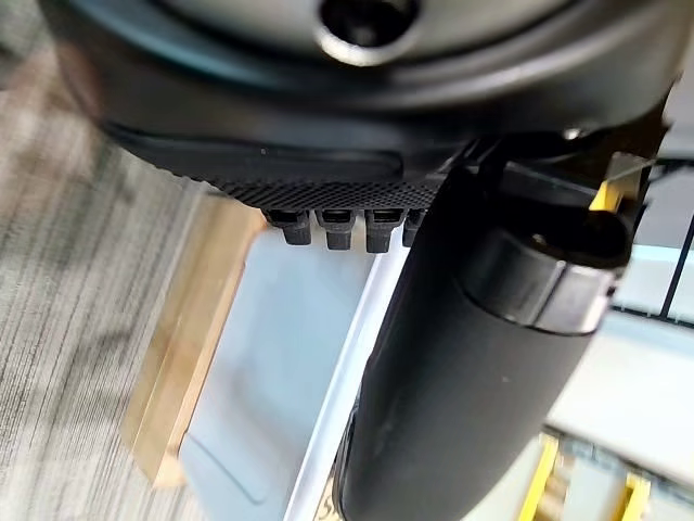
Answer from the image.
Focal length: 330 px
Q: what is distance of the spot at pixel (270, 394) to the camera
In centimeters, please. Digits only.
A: 43.9
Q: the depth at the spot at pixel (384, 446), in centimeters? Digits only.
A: 8.0
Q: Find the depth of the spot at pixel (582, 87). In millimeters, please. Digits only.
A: 44
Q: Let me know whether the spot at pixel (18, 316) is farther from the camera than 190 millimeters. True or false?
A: True.
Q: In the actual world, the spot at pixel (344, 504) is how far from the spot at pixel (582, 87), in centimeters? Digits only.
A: 11.2
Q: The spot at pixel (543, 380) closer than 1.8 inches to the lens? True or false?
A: False.
